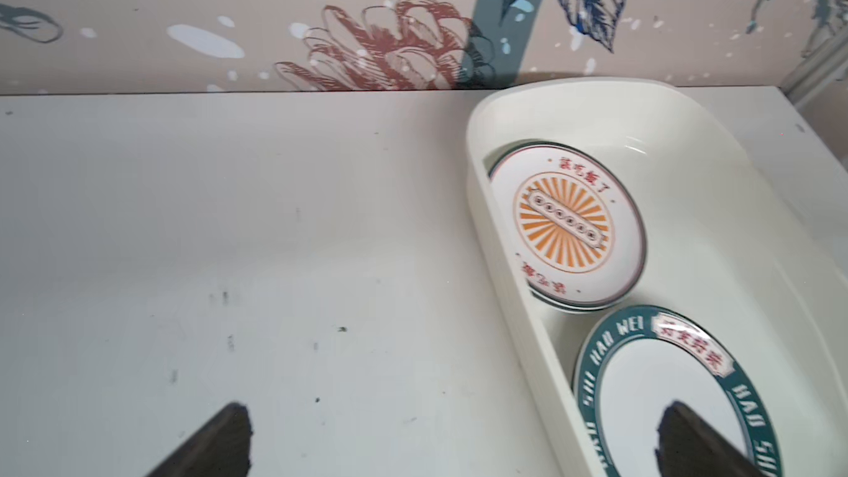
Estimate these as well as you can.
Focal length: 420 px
the plate @ 651,359 left or right of hand = right
forward TCP travel left to the plate @ 651,359 = 21 centimeters
